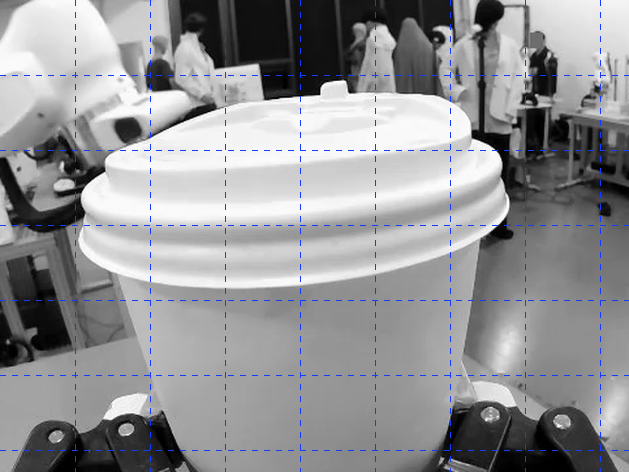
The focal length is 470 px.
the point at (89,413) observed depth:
25.5 inches
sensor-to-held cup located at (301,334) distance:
2.7 inches
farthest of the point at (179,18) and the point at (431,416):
the point at (179,18)
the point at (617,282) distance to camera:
104.3 inches
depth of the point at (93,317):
104.9 inches
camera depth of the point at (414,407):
3.2 inches
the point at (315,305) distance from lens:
2.6 inches
